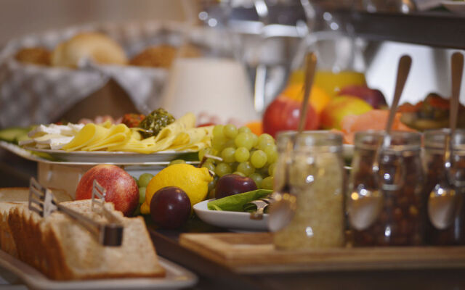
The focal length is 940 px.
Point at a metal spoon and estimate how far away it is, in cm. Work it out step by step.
Location: (284, 194)
Edges: (275, 230), (313, 54)
Size in the image = sqrt((313 - 275)^2 + (230 - 54)^2) = 180 px
Real size ≈ 18.3 cm
Depth = focal length * real size / size in the image = 940 * 18.3 / 180 = 95.6 cm
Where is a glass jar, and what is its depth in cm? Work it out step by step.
Location: (312, 189)
Edges: (309, 131), (313, 247)
Size in the image = sqrt((313 - 309)^2 + (247 - 131)^2) = 116 px
Real size ≈ 11.9 cm
Depth = focal length * real size / size in the image = 940 * 11.9 / 116 = 96.4 cm
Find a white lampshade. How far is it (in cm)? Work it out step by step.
Location: (209, 89)
Edges: (167, 83), (251, 96)
Size in the image = sqrt((251 - 167)^2 + (96 - 83)^2) = 85 px
Real size ≈ 17.9 cm
Depth = focal length * real size / size in the image = 940 * 17.9 / 85 = 198.0 cm
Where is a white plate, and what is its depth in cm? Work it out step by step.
Location: (111, 156)
Edges: (24, 148), (191, 152)
Size in the image = sqrt((191 - 24)^2 + (152 - 148)^2) = 167 px
Real size ≈ 24.0 cm
Depth = focal length * real size / size in the image = 940 * 24.0 / 167 = 135.1 cm
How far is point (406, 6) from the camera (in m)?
1.624
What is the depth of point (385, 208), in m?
0.976
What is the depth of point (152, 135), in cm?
143.2
